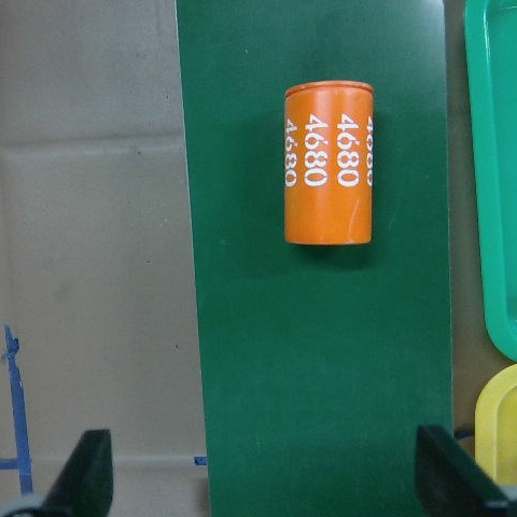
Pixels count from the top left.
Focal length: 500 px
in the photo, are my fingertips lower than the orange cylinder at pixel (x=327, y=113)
yes

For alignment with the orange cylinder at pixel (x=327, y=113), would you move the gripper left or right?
right

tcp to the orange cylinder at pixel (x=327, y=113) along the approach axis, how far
about 0.100 metres

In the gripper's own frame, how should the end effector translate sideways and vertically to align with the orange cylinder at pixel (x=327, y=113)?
right by 0.039 metres / up by 0.122 metres

